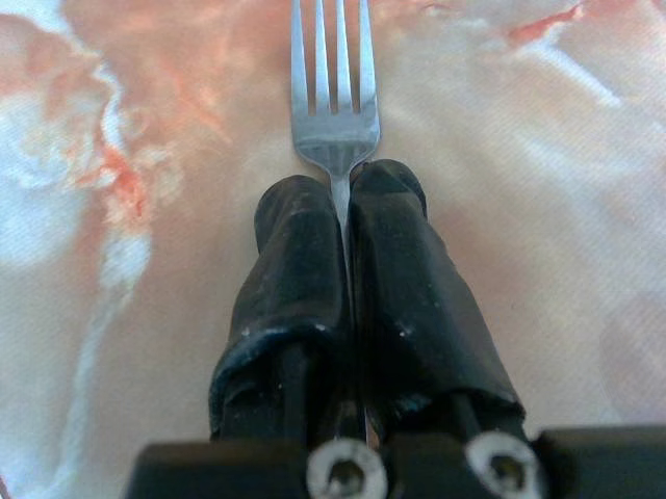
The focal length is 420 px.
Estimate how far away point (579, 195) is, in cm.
10.2
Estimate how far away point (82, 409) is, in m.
0.09
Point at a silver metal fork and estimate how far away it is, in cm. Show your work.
Position in the image: (334, 140)
Edge pixels: (292, 137), (379, 137)
Size in the image = 379 - 292 = 87 px
Real size ≈ 2.4 cm
Depth = focal length · real size / size in the image = 420 · 2.4 / 87 = 11.6 cm
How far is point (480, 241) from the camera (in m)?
0.10
